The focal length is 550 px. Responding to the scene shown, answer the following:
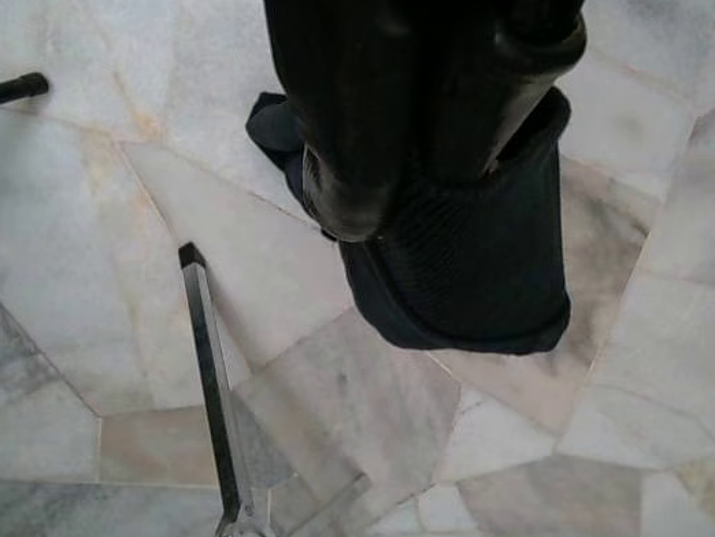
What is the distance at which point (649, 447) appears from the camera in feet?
2.610

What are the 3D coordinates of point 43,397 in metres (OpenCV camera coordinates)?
(-0.408, 0.168, 0.740)

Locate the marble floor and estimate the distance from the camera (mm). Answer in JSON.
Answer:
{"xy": [660, 343], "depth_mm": 735}

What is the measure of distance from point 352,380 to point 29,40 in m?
0.538

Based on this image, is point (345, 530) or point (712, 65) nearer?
point (712, 65)

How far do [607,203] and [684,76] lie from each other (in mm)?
166

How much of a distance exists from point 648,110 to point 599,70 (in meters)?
0.078

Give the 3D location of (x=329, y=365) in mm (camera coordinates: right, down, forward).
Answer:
(-36, 127, 732)

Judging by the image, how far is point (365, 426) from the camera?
2.514 ft

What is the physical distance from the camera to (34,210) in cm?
66.1

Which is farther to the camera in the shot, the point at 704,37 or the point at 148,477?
the point at 148,477

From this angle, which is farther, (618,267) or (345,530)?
(345,530)

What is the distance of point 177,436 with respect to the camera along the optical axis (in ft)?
2.508

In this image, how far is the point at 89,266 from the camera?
683 mm

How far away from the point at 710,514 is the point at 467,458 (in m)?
0.417

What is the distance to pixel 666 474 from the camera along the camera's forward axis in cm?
81.4

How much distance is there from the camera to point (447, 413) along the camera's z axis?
76.4 cm

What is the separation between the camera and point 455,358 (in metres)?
0.735
